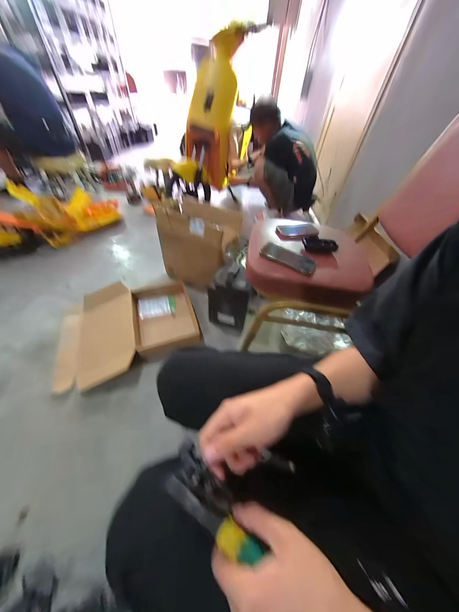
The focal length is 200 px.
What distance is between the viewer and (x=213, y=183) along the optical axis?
1888mm

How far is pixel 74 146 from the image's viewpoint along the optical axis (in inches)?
65.53

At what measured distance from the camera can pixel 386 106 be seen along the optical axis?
43.54 inches

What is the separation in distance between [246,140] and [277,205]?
2.843 feet

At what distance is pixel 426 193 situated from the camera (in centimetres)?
61.1

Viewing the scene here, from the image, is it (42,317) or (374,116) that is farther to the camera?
(374,116)

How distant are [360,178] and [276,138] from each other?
0.653 m

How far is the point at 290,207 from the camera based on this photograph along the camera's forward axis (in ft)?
5.918

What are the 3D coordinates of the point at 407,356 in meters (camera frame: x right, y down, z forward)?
(0.284, 0.080, 0.321)

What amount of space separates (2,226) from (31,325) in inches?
31.90

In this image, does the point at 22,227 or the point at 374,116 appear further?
the point at 22,227

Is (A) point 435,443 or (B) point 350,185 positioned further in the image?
(B) point 350,185

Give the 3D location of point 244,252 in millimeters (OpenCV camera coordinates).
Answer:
(95, -347, 1298)

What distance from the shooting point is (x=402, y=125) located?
3.962 ft

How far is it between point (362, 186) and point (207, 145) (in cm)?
114.4

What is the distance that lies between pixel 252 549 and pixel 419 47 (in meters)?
1.845

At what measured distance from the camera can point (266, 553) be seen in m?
0.171

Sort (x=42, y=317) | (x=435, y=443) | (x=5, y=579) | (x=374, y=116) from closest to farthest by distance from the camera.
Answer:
1. (x=435, y=443)
2. (x=5, y=579)
3. (x=42, y=317)
4. (x=374, y=116)

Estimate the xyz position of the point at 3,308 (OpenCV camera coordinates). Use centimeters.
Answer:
(-104.6, 1.3, 93.4)

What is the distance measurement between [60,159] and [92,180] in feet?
1.161

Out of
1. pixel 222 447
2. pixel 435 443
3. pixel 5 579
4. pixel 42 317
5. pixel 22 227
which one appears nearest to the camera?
pixel 222 447

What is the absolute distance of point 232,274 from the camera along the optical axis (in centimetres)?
81.2

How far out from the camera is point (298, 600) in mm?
147
